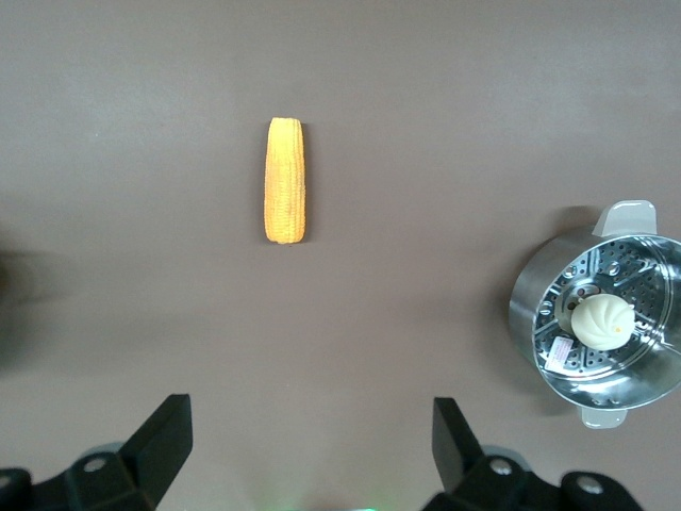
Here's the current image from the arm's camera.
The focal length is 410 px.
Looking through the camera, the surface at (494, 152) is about 54.4cm away.
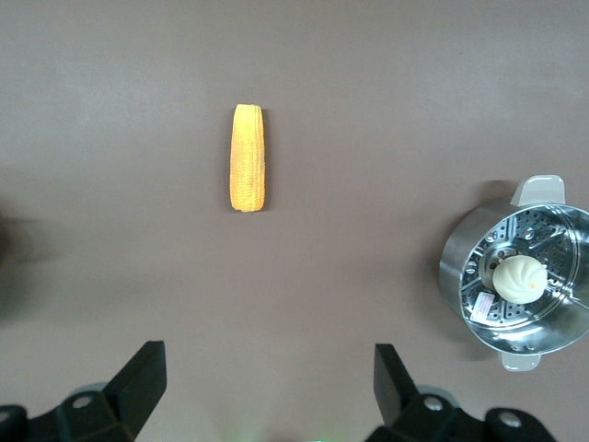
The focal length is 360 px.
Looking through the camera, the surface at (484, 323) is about 61.9cm away.
